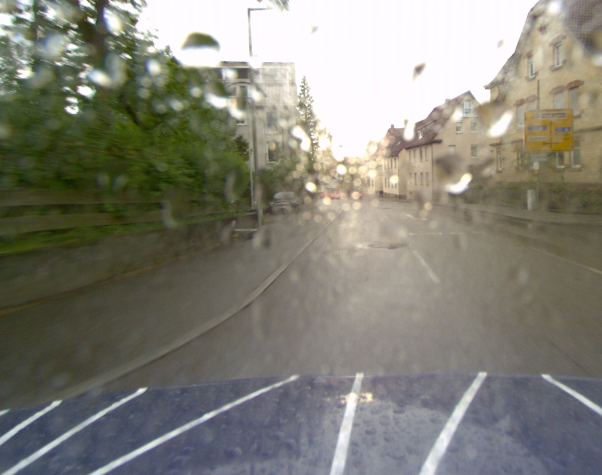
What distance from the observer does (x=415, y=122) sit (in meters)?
55.6

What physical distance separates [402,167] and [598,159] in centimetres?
3616

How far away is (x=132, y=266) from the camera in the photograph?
7.22 metres

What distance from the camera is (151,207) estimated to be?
8.29 m

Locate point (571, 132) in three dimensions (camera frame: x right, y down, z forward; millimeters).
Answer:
(13166, -5003, 15262)

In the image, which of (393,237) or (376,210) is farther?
(376,210)

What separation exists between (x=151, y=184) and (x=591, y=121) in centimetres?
2091

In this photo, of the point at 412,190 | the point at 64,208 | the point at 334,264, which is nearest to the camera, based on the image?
the point at 64,208

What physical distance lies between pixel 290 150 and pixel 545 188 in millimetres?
21718

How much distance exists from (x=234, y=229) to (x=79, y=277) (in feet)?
18.4

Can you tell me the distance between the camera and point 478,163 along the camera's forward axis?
38.3 meters

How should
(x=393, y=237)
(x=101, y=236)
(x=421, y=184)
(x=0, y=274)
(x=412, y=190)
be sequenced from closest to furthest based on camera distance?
(x=0, y=274)
(x=101, y=236)
(x=393, y=237)
(x=421, y=184)
(x=412, y=190)

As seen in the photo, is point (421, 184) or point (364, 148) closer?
point (421, 184)

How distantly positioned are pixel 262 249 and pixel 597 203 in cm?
1332

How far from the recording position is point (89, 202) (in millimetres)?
6800

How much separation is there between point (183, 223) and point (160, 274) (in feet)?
7.12

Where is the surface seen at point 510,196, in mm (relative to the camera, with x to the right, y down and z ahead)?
(13059, -2426, 20588)

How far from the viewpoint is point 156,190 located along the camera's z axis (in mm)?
8059

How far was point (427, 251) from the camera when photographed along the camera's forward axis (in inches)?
336

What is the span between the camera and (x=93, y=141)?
21.8 ft

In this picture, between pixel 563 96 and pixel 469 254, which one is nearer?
pixel 469 254

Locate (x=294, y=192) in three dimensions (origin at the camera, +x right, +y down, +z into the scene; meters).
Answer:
(-0.28, -3.23, 26.37)

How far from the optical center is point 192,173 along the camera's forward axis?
31.5 ft
